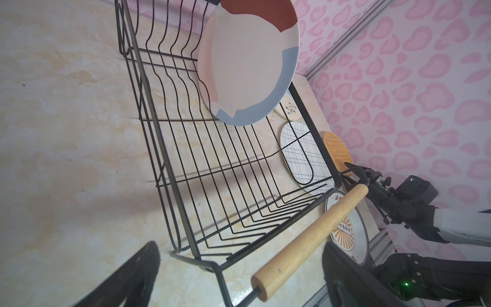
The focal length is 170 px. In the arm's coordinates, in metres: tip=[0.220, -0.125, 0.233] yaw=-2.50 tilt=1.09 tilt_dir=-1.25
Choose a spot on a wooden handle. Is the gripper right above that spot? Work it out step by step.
Wooden handle: at (280, 267)
Going straight down, the gripper lands at: (158, 259)
Error right in the image ≈ 0.060 m
Error up in the image ≈ -0.008 m
Image right, in the arm's axes = (cos(yaw), sin(yaw)) = (cos(-2.50), sin(-2.50)) = (-0.801, -0.598)
Image up, in the arm's axes = (-sin(yaw), cos(yaw)) = (0.598, -0.801)
Move = error right · image right + error up · image up = 0.060 · (-0.801, -0.598) + (-0.008) · (0.598, -0.801) = (-0.053, -0.029) m
Target = tip + move = (0.220, -0.125) + (-0.053, -0.029) = (0.167, -0.154) m
Length of the move = √((-0.053)² + (-0.029)²) = 0.060 m
Lined up (within 0.02 m)? 0.060 ≥ 0.02, so no
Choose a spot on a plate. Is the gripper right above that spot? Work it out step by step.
Plate: at (248, 53)
Going straight down, the gripper lands at: (158, 259)
Error right in the image ≈ 0.071 m
Error up in the image ≈ 0.340 m
Image right, in the arm's axes = (cos(yaw), sin(yaw)) = (cos(-2.50), sin(-2.50)) = (-0.801, -0.598)
Image up, in the arm's axes = (-sin(yaw), cos(yaw)) = (0.598, -0.801)
Move = error right · image right + error up · image up = 0.071 · (-0.801, -0.598) + 0.340 · (0.598, -0.801) = (0.146, -0.315) m
Target = tip + move = (0.220, -0.125) + (0.146, -0.315) = (0.366, -0.440) m
Length of the move = √(0.146² + (-0.315)²) = 0.347 m
Lined up (within 0.02 m)? 0.347 ≥ 0.02, so no
